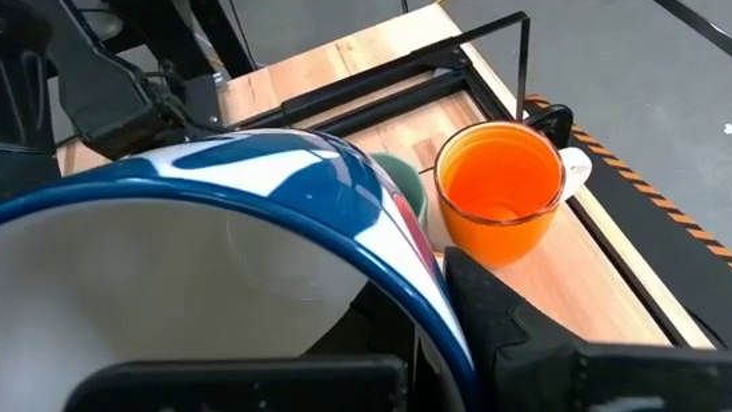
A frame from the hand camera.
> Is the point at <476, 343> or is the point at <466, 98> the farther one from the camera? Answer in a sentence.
The point at <466, 98> lies farther out.
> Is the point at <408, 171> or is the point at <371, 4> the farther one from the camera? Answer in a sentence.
The point at <371, 4> lies farther out.
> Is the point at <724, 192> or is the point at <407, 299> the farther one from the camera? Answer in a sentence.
The point at <724, 192> lies farther out.
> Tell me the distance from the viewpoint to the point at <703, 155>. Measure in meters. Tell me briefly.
1.324m, roughly.
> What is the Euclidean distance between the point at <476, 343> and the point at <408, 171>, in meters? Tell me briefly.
Close to 0.268m.
